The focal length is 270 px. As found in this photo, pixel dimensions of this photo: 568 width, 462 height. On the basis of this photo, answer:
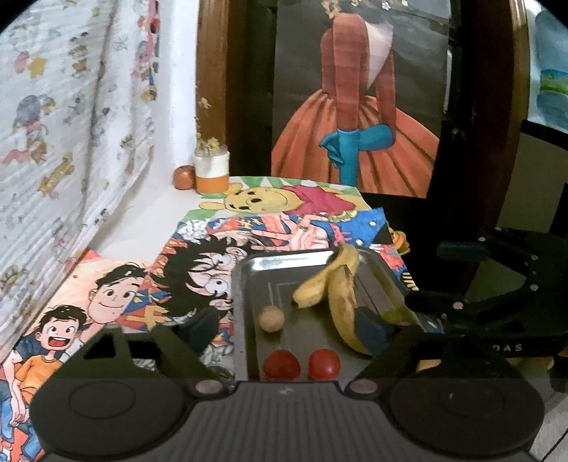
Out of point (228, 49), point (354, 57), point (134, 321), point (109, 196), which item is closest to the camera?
point (134, 321)

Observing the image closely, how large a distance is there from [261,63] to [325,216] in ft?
1.94

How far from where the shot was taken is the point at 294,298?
0.28m

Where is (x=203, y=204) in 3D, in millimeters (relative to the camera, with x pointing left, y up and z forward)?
(179, 90, 542)

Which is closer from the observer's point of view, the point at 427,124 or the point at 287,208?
the point at 287,208

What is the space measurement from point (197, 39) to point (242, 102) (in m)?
0.28

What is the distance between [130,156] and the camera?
1.281 feet

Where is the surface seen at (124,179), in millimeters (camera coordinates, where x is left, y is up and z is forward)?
(281, 115, 384)

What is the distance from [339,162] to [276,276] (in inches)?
24.82

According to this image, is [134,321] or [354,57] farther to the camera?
[354,57]

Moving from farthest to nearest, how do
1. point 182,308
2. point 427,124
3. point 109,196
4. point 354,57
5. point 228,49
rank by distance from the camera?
point 427,124 > point 354,57 > point 228,49 > point 109,196 > point 182,308

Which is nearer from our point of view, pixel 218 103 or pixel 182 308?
pixel 182 308

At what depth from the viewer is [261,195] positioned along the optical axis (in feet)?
1.91

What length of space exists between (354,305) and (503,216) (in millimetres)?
717

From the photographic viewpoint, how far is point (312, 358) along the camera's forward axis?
0.706 feet

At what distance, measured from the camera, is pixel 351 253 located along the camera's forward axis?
336 mm

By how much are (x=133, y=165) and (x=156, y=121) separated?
0.17m

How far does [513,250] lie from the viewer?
161mm

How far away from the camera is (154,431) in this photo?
0.129 feet

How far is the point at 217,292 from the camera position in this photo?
312 millimetres

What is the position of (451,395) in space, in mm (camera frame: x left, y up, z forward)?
(-41, -37, 48)

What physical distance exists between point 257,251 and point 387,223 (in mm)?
226

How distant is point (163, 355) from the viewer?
0.07 meters
